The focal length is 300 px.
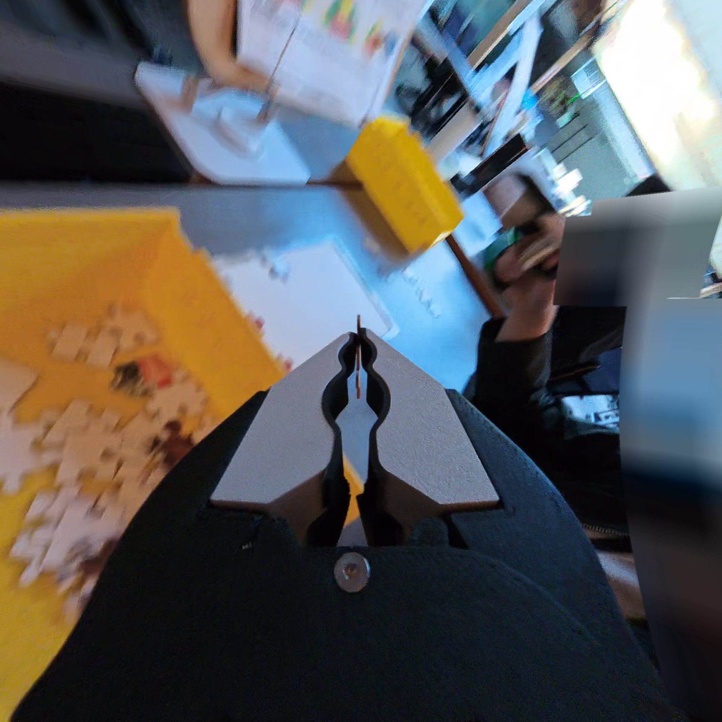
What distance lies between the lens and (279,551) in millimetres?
54

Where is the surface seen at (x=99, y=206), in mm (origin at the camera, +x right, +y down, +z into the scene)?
(-255, -151, 295)

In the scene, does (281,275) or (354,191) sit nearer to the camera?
(281,275)

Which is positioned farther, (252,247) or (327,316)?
(327,316)

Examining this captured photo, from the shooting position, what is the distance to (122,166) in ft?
1.07

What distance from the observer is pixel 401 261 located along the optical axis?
0.69 meters

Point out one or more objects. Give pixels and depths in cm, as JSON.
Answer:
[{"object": "bin", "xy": [90, 297], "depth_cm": 24.3}, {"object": "white puzzle board", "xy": [312, 297], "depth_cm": 44.7}]

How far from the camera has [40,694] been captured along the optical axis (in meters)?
0.04

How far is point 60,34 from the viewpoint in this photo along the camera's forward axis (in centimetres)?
113.8

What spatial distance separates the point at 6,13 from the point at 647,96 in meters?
7.28

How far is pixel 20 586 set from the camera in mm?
178

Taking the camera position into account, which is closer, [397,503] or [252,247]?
[397,503]

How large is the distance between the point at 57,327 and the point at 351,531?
33.1cm

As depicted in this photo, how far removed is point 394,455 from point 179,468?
51mm

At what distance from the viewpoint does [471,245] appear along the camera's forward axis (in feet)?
3.43

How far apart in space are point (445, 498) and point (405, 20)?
61.1 cm

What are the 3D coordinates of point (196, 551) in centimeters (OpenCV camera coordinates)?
(-3.1, 3.5, 5.6)

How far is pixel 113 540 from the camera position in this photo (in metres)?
0.21
